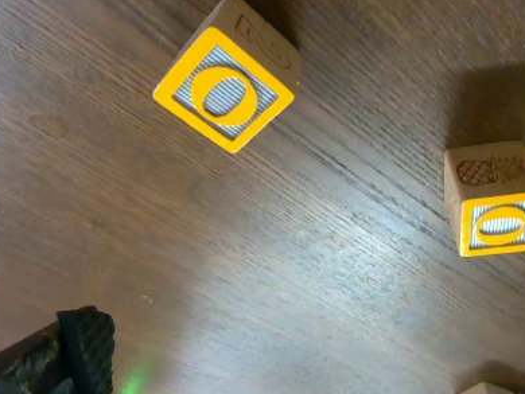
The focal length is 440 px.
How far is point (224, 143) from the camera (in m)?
0.136
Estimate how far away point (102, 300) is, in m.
0.239
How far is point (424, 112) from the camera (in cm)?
16.2
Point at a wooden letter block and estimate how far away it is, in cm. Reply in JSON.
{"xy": [496, 187], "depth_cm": 15.0}
